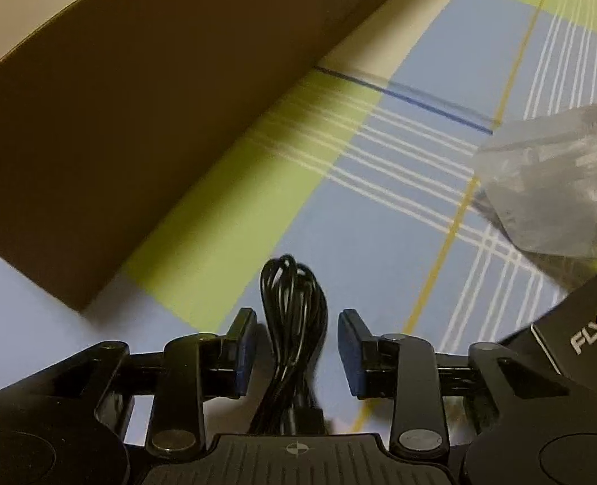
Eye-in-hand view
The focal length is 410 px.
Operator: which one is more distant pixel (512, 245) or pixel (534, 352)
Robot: pixel (512, 245)
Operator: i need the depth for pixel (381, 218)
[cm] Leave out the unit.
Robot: 19.4
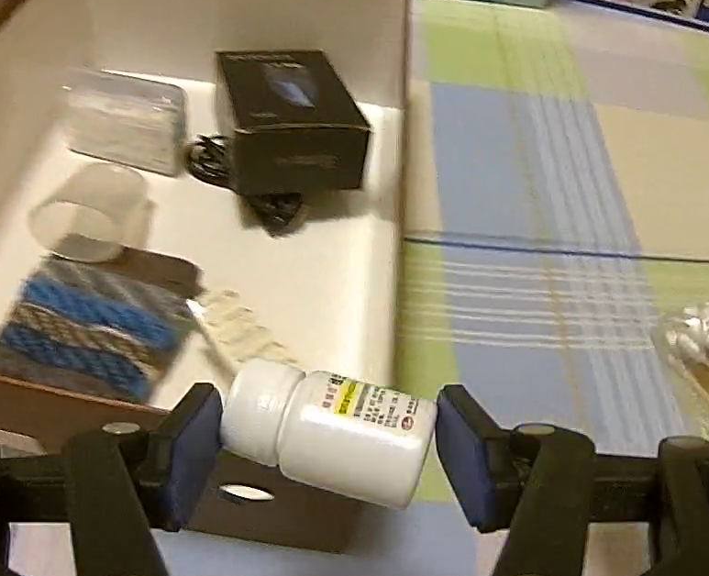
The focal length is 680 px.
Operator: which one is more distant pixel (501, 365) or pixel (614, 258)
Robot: pixel (614, 258)
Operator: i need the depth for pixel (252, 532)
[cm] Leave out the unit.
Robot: 28.2
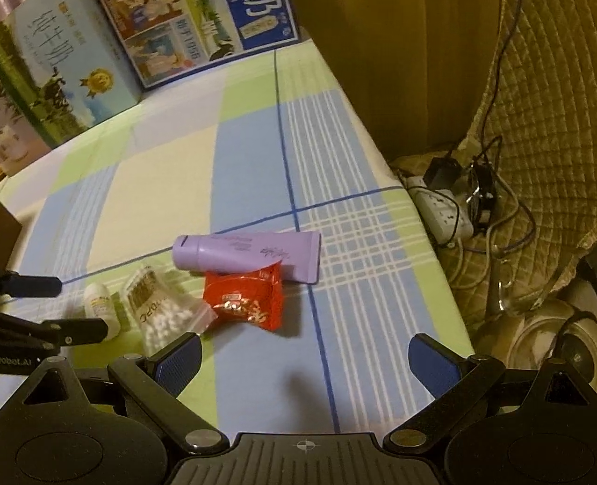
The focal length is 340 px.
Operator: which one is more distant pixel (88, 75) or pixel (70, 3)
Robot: pixel (88, 75)
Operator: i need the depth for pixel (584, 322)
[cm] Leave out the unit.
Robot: 29.8
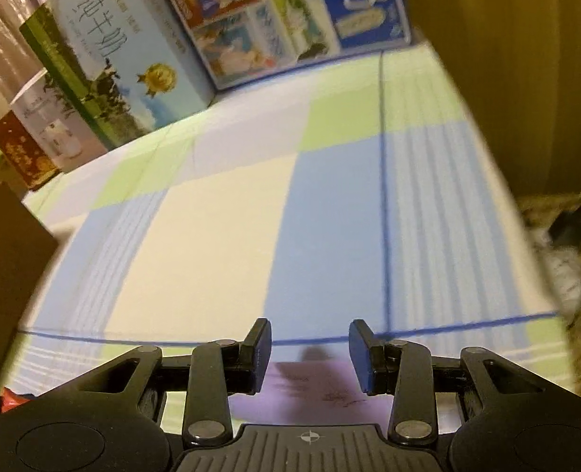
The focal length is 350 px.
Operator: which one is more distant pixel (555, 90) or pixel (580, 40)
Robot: pixel (555, 90)
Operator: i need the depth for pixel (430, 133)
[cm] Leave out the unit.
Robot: 25.9
